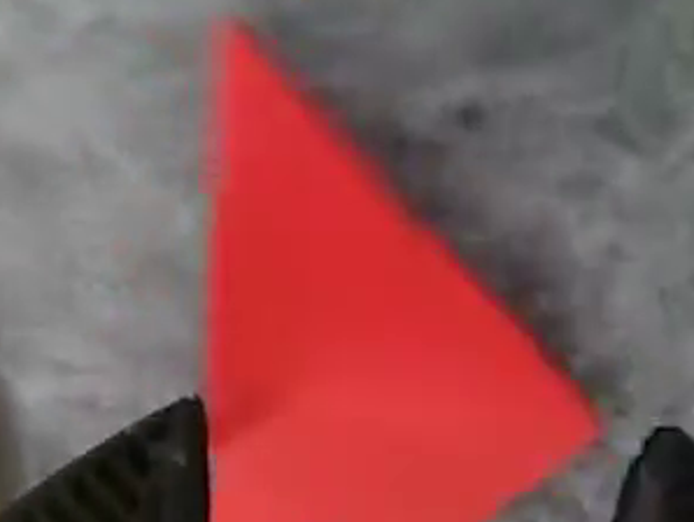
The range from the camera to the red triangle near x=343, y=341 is 132 mm.
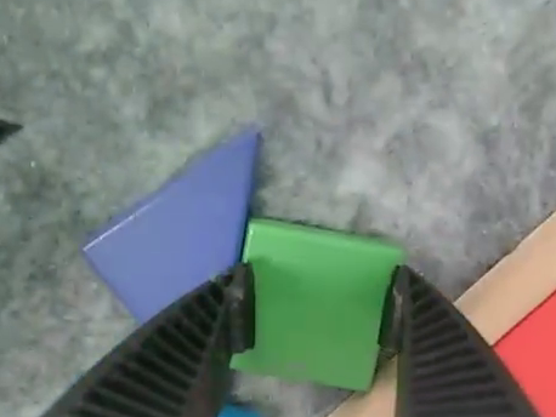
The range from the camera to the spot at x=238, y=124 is 123 mm.
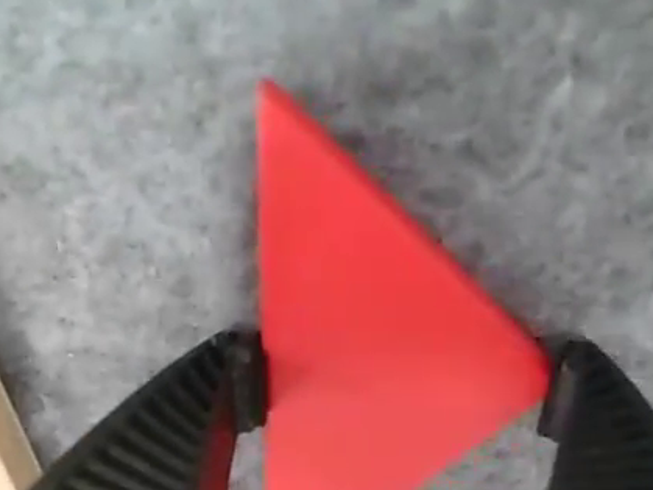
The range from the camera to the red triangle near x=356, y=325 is 110 mm.
